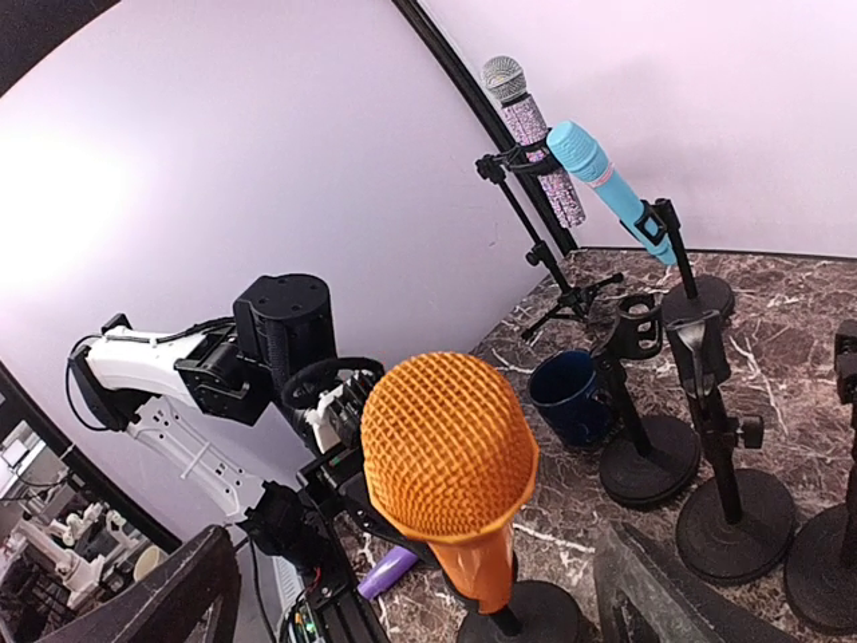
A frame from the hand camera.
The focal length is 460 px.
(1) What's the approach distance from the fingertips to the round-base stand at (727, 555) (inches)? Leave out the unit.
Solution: 4.3
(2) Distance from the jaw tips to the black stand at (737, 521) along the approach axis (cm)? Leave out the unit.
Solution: 13.1
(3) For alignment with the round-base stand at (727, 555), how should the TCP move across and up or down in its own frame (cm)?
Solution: right by 25.1, down by 20.3
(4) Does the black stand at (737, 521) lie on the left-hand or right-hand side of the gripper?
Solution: right
